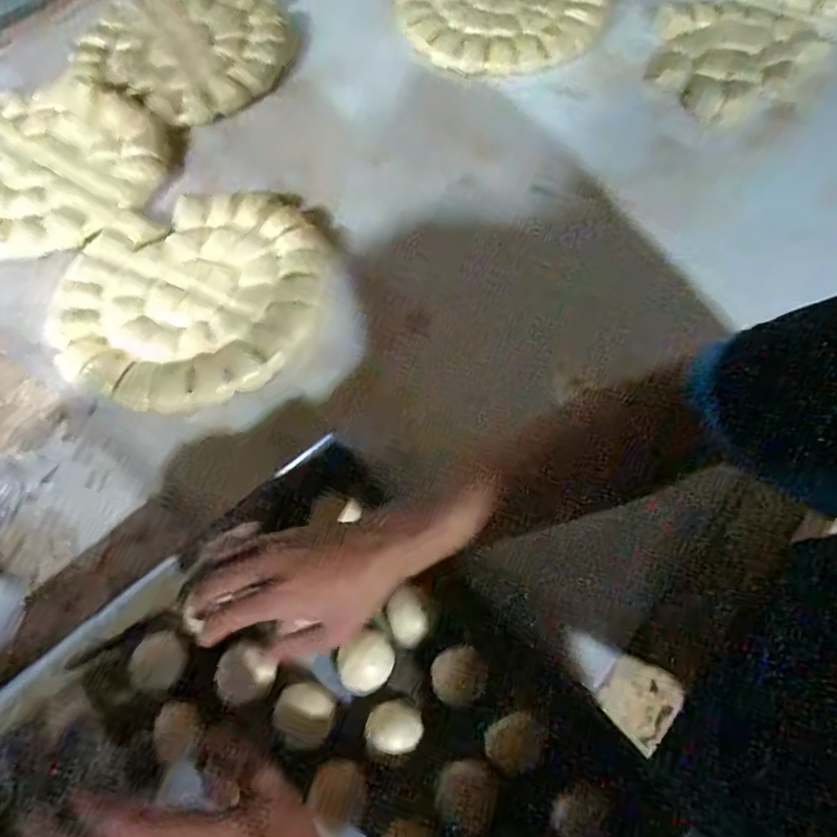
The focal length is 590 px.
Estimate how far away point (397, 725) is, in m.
0.469
